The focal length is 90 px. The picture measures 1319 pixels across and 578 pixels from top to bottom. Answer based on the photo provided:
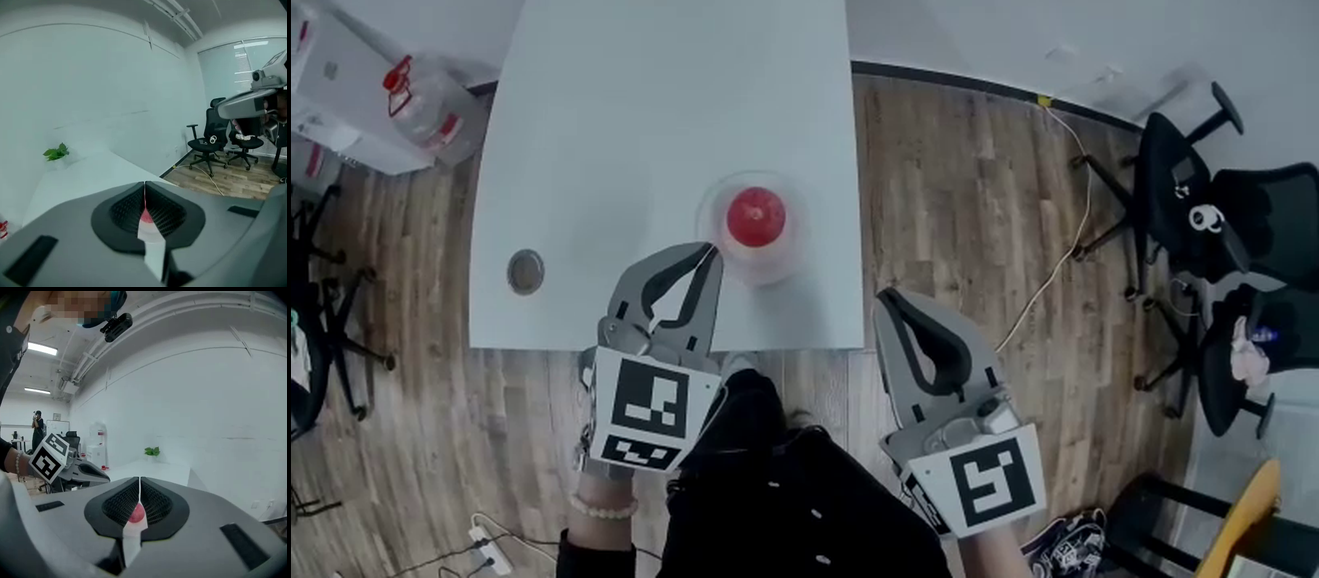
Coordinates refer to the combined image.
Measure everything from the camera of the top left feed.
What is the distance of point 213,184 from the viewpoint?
1.079 m

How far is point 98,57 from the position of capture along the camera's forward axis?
0.640 metres

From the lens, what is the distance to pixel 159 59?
1.111 meters

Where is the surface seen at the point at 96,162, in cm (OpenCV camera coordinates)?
(-35.0, 14.3, 64.4)

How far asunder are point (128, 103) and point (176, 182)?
50.28 inches

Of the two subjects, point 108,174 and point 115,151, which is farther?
point 115,151

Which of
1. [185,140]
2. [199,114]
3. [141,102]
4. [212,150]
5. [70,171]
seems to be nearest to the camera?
[70,171]

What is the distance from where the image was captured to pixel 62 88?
0.530 m

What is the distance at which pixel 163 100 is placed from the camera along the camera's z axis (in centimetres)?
126.1

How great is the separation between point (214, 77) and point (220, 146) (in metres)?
1.563

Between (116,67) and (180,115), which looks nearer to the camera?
(116,67)

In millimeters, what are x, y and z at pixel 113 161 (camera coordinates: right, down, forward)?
(-209, 125, 633)

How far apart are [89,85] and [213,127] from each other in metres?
1.920

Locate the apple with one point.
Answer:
(146,217)

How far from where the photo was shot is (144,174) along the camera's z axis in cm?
44.6

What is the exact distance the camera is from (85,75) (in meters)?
0.619

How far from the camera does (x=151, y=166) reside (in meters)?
1.277

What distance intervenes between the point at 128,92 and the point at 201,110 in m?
1.868
